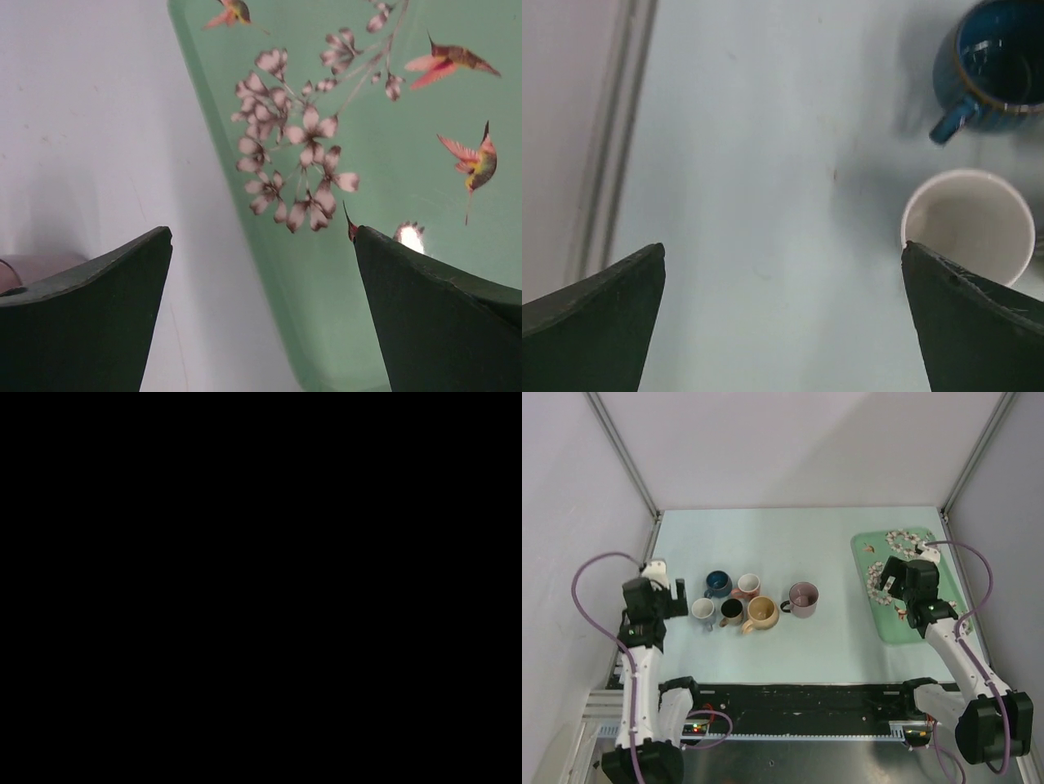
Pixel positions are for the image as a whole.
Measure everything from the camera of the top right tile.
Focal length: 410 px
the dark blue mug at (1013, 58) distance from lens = 11.1 inches
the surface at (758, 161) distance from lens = 12.7 inches
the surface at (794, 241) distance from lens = 12.3 inches
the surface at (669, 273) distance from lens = 12.8 inches
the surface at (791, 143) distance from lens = 12.6 inches
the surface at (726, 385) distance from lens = 12.1 inches
